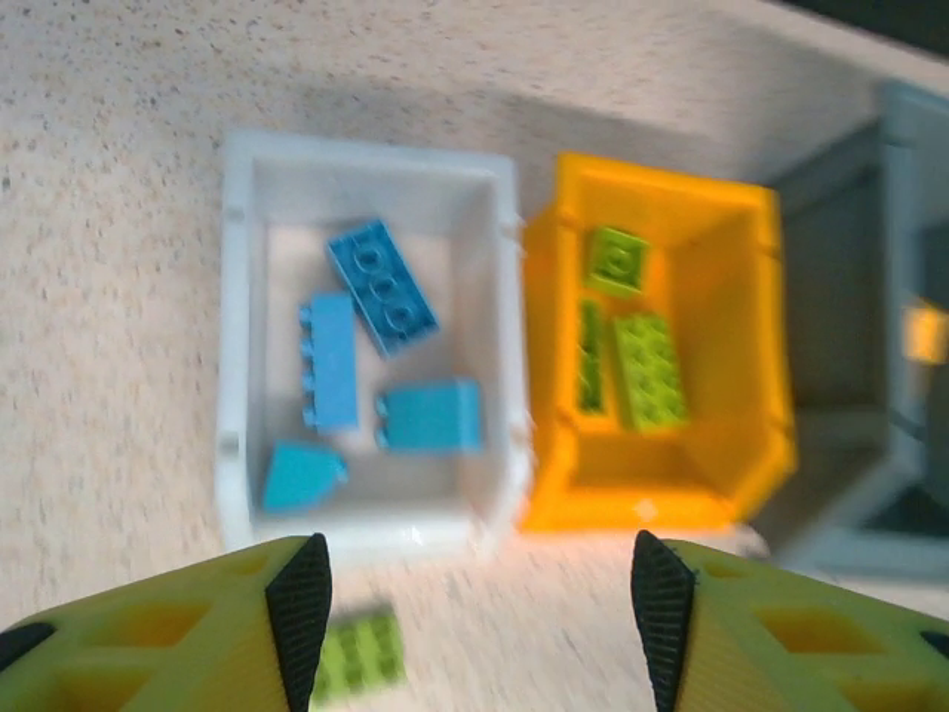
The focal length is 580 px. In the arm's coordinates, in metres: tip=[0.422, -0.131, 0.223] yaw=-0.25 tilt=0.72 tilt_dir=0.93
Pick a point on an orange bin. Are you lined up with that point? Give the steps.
Orange bin: at (754, 371)
Where the gripper would land, going straight down: (355, 495)
Error right in the picture: about 0.188 m
Error up in the picture: about 0.061 m
Picture right, in the arm's axes = (cos(yaw), sin(yaw)) = (cos(-0.25), sin(-0.25)) = (0.969, -0.247)
Picture up, in the arm's axes = (-sin(yaw), cos(yaw)) = (0.247, 0.969)
Move = error right * picture right + error up * picture up = 0.188 * (0.969, -0.247) + 0.061 * (0.247, 0.969) = (0.197, 0.013) m
Target = tip + move = (0.422, -0.131) + (0.197, 0.013) = (0.619, -0.118) m
Distance to move = sqrt(0.197^2 + 0.013^2) = 0.197 m
Lined up (within 0.02 m)? 0.197 >= 0.02, so no
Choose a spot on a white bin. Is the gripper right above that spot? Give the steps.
White bin: at (371, 156)
Where the gripper would land, going straight down: (355, 495)
Error right in the picture: about -0.007 m (measured in the arm's xy plane; from this camera angle, the point appears right of the landing spot)
Error up in the picture: about 0.142 m
Picture right, in the arm's axes = (cos(yaw), sin(yaw)) = (cos(-0.25), sin(-0.25)) = (0.969, -0.247)
Picture up, in the arm's axes = (-sin(yaw), cos(yaw)) = (0.247, 0.969)
Move = error right * picture right + error up * picture up = -0.007 * (0.969, -0.247) + 0.142 * (0.247, 0.969) = (0.028, 0.139) m
Target = tip + move = (0.422, -0.131) + (0.028, 0.139) = (0.450, 0.008) m
Distance to move = sqrt(0.028^2 + 0.139^2) = 0.142 m
Lined up (within 0.02 m)? 0.142 >= 0.02, so no
